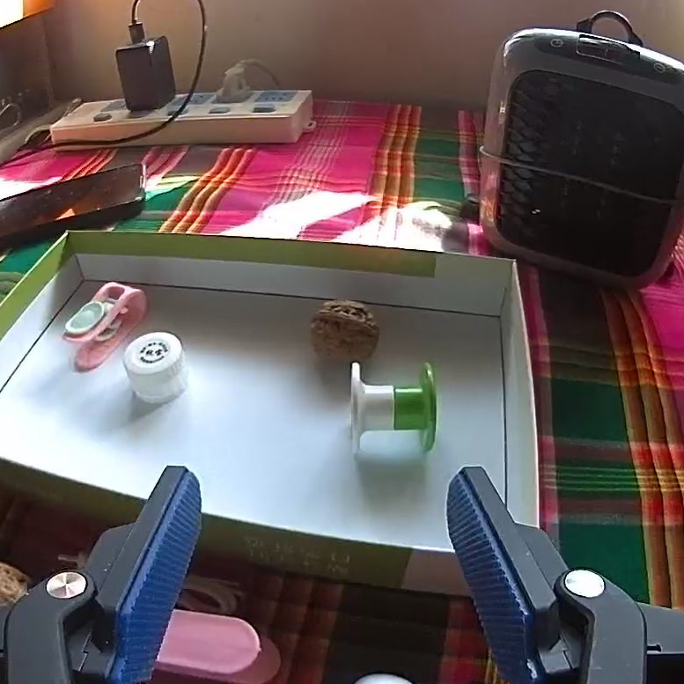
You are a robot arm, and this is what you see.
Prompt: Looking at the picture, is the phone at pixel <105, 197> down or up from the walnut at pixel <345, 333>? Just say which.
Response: up

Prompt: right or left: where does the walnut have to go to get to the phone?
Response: left

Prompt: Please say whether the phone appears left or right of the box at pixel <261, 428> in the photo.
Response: left

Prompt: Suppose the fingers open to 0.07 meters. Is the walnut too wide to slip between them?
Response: no

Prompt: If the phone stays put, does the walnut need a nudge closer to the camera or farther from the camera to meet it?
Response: farther

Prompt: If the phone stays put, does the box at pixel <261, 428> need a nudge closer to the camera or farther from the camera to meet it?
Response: farther

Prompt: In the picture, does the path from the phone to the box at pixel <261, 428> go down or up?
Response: down

